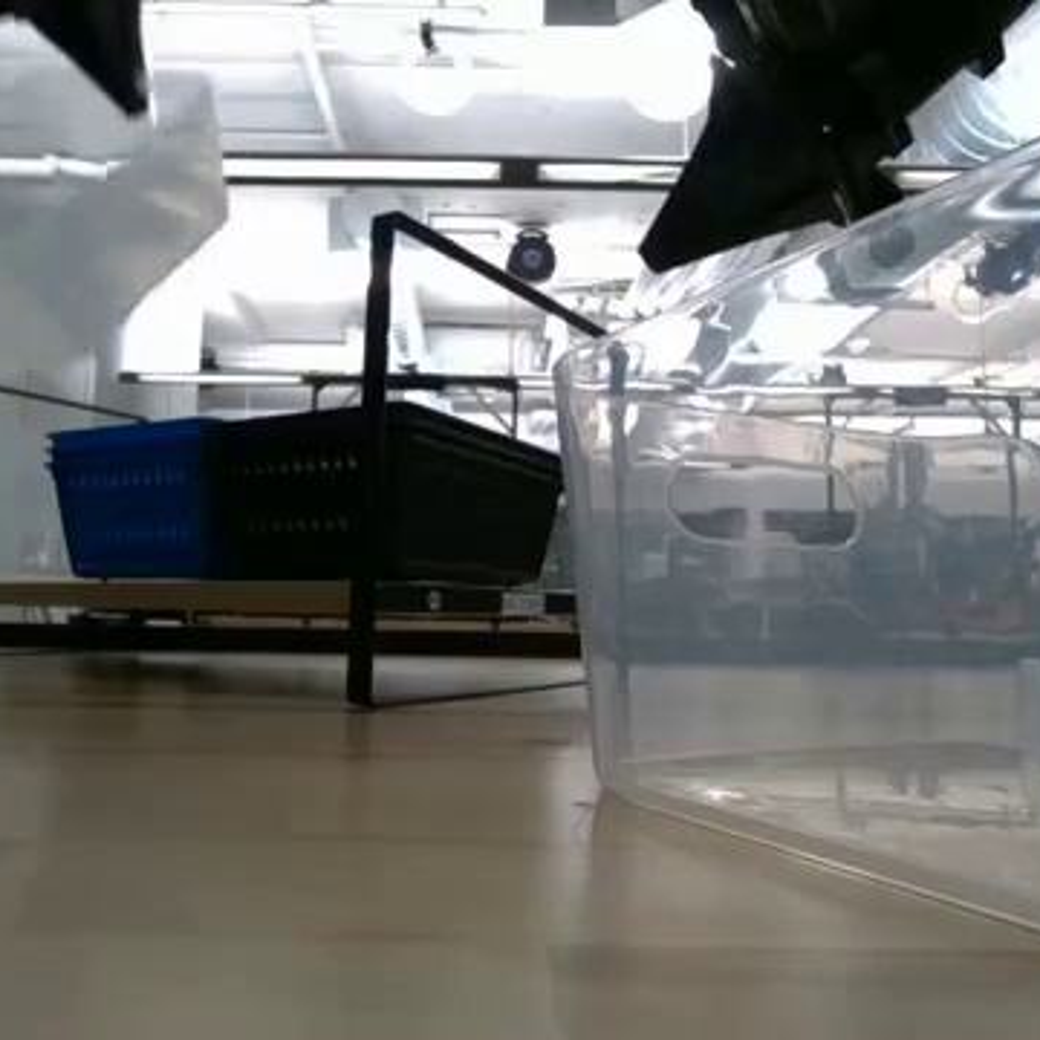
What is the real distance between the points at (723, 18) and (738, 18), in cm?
0.9
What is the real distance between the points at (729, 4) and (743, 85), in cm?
6.8
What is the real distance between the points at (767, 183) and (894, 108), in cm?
5.2
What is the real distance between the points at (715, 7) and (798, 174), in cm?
10.0
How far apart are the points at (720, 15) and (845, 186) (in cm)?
9.1
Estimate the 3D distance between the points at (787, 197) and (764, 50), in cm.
5.6
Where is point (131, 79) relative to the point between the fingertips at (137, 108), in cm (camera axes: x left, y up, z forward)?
-0.2, 1.1, -1.6
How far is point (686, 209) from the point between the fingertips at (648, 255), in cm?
2.5
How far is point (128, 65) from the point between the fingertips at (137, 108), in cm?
2.5
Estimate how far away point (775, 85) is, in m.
0.346
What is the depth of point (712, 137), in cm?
37.5
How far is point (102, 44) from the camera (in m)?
0.552
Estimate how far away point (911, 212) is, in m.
0.413
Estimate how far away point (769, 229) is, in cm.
38.7
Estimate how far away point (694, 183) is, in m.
0.380
